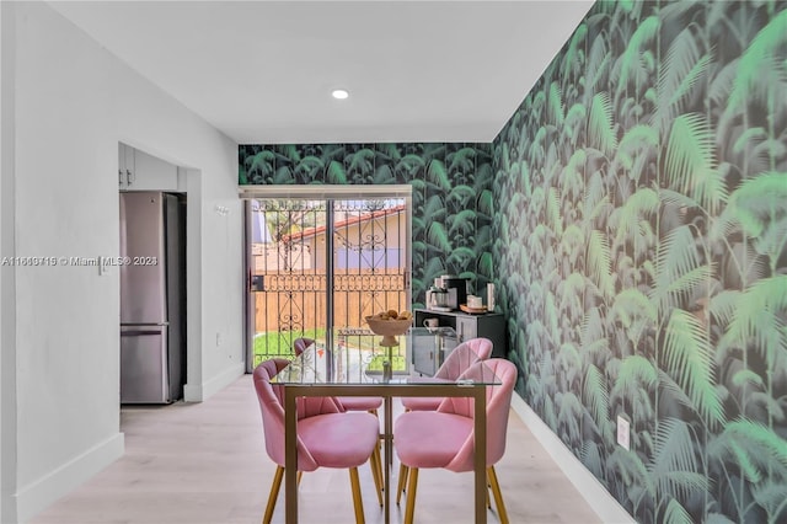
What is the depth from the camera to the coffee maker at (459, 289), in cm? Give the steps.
Edges: (455, 276), (455, 308)
Physical span parallel to the image plane ≈ 33.3 cm
Apparent span = 308 - 276 = 32 px
Focal length ≈ 430 px
Distance from the camera = focal length · physical span / apparent span = 430 · 33.3 / 32 = 447.5 cm
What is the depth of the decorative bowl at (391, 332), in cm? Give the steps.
Edges: (366, 321), (411, 324)
Physical span parallel to the image plane ≈ 24.2 cm
Apparent span = √((411 - 366)² + (324 - 321)²) = 45 px
Distance from the camera = focal length · physical span / apparent span = 430 · 24.2 / 45 = 231.2 cm
